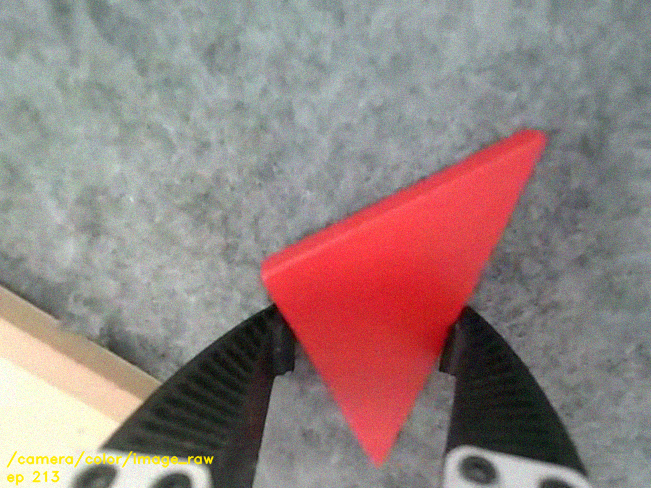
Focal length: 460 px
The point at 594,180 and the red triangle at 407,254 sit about 49 mm from each other.
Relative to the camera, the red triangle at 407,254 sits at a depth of 117 mm.
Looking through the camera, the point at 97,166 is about 111 mm away.
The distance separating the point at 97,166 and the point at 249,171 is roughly 37 mm.
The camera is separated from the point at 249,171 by 111 mm.
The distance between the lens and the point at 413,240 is 116 mm.
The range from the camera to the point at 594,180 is 115 mm.
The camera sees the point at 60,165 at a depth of 111 mm.
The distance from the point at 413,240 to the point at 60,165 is 87 mm.
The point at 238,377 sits 99 mm from the camera.
